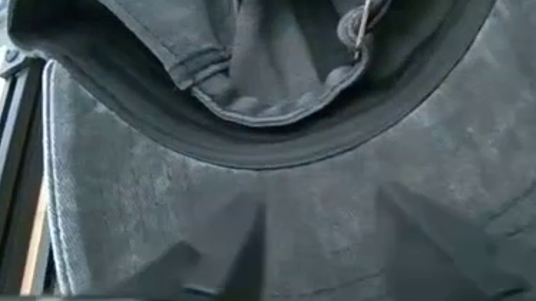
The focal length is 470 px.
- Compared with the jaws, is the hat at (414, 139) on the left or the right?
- right
